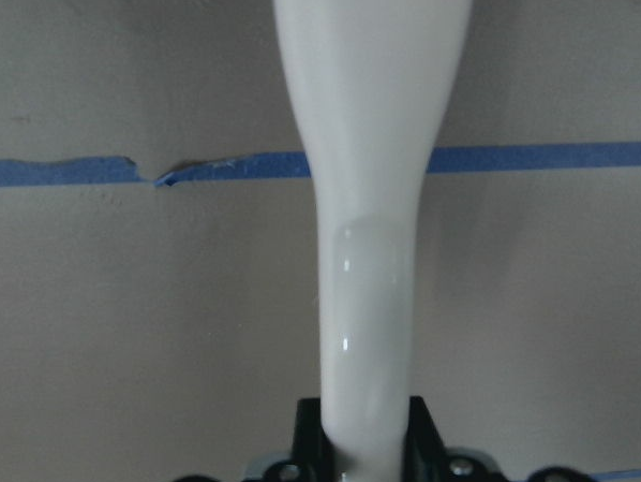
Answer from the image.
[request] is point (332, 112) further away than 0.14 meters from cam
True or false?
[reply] False.
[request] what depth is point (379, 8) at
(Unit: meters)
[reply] 0.100 meters.
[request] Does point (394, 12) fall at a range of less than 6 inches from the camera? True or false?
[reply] True.
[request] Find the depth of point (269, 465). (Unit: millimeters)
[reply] 114 millimeters.
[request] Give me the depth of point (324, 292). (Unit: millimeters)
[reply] 131 millimeters.
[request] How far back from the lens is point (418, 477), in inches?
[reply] 5.0 inches.
